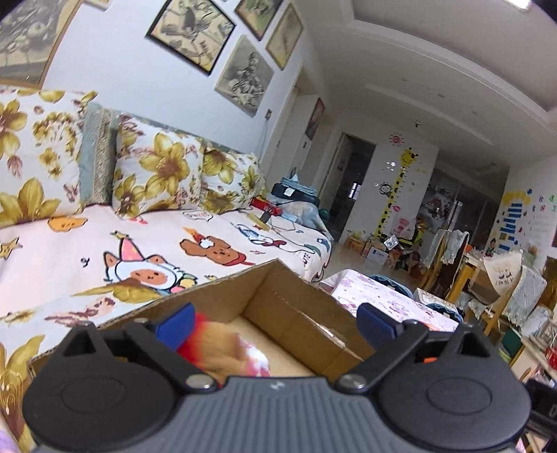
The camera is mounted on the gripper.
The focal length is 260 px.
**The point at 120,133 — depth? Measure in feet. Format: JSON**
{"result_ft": 2.3}

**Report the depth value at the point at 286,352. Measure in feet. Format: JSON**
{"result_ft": 1.0}

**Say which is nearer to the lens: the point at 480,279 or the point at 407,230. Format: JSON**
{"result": "point at 480,279"}

